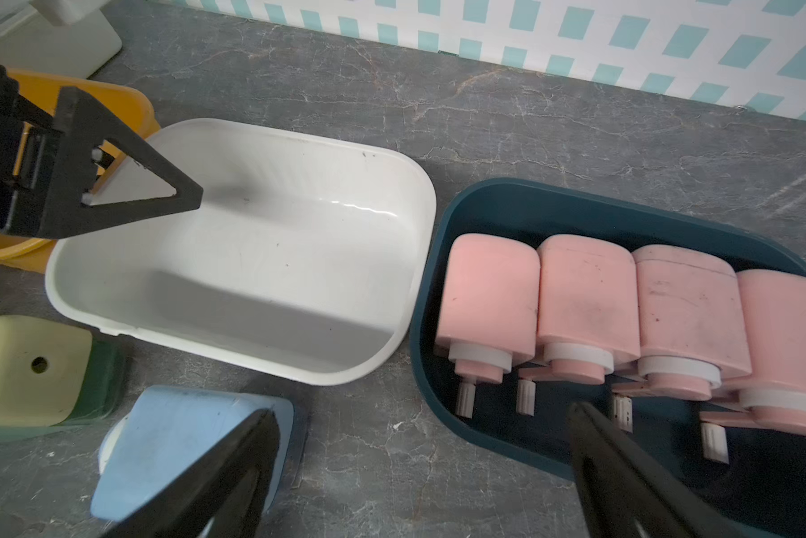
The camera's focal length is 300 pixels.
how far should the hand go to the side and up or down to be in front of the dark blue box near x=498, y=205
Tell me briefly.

2.4 inches right and 0.7 inches up, roughly.

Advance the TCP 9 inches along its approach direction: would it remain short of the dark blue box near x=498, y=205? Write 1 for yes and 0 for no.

0

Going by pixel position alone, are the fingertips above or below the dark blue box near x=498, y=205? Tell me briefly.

In the shot, the fingertips are below the dark blue box near x=498, y=205.

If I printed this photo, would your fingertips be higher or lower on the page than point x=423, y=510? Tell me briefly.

In the photo, the fingertips appear higher than point x=423, y=510.

